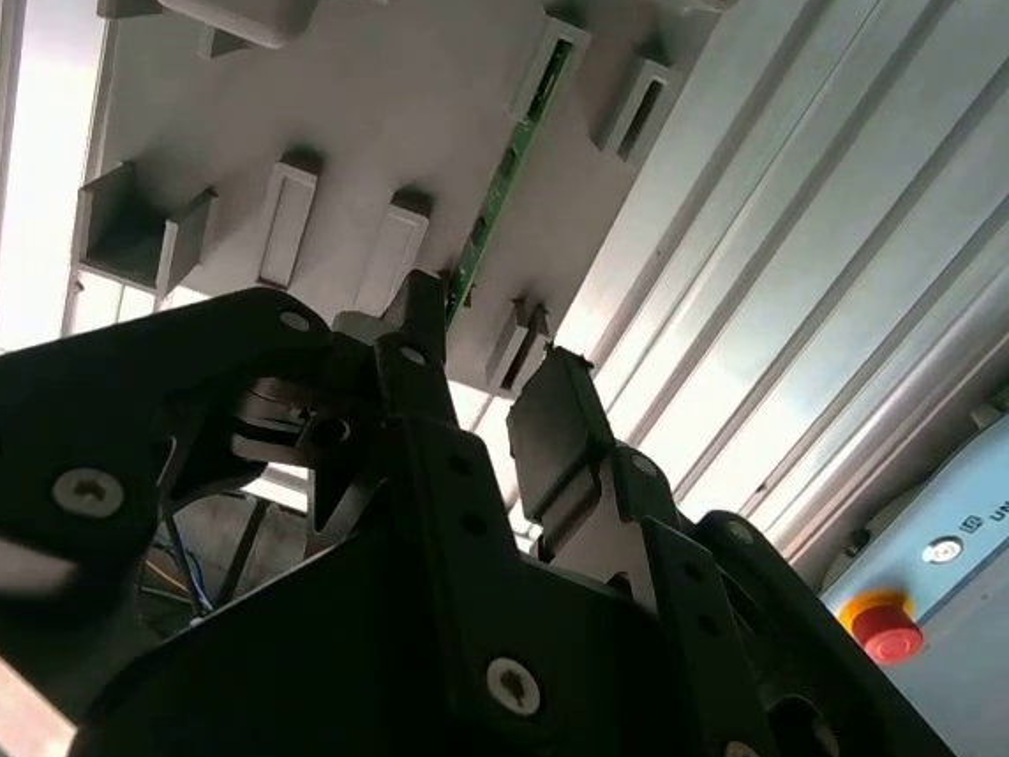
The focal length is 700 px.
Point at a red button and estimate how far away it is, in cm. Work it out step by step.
Position in the image: (889, 636)
Edge pixels: (866, 610), (908, 657)
Size in the image = √((908 - 866)² + (657 - 610)²) = 63 px
Actual size ≈ 2.9 cm
Distance from the camera = focal length · actual size / size in the image = 700 · 2.9 / 63 = 32.2 cm
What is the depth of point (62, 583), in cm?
6.5
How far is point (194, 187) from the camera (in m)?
0.290
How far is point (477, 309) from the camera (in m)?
0.314
